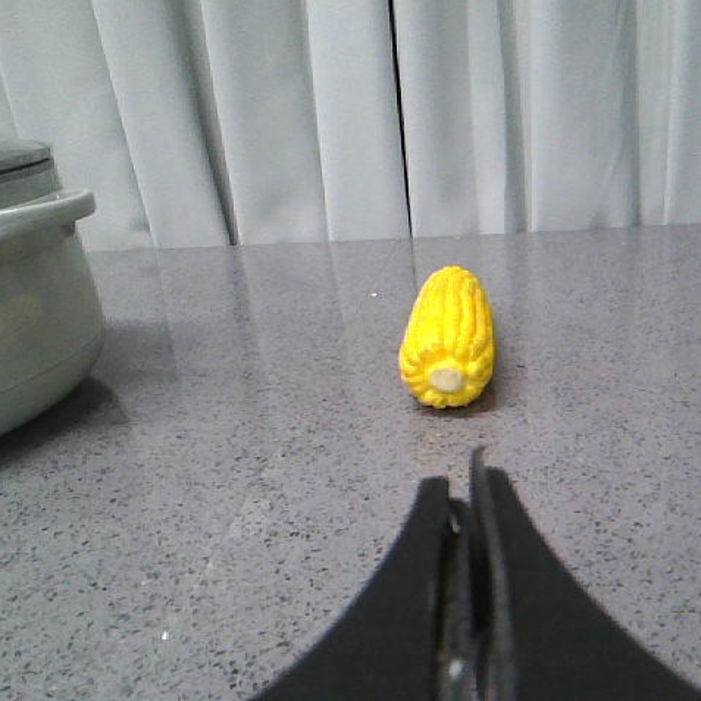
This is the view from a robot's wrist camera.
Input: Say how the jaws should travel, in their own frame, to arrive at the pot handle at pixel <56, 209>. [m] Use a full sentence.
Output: For the tool tip to get to the pot handle at pixel <56, 209>, move it 0.192 m to the left, 0.004 m up and 0.244 m forward.
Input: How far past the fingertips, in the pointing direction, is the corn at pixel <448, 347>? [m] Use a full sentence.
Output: Depth-wise, along the approach, the corn at pixel <448, 347> lies in front of the fingers by 0.247 m.
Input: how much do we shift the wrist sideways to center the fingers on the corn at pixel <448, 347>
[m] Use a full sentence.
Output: To line the gripper up with the corn at pixel <448, 347>, it needs to move 0.007 m to the left.
